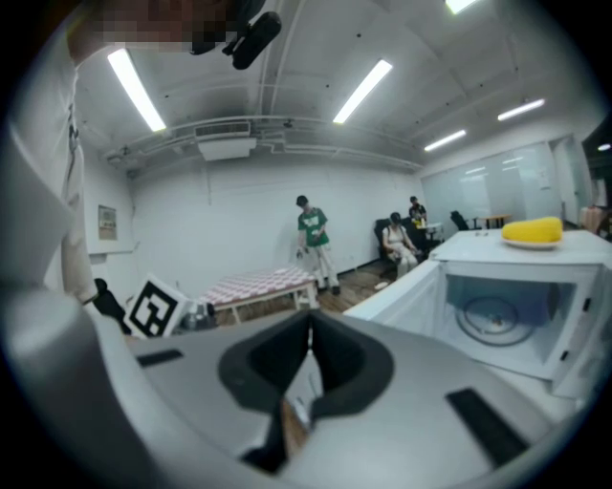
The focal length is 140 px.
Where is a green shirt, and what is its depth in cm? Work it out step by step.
Location: (309, 223)
Edge pixels: (311, 209), (314, 246)
Apparent span = √((314 - 311)² + (246 - 209)²) = 37 px
Physical span ≈ 65.8 cm
Distance from the camera = focal length × physical span / apparent span = 140 × 65.8 / 37 = 249.0 cm
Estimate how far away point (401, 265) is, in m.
1.99
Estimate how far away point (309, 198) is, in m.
3.10
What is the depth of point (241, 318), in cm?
202.3
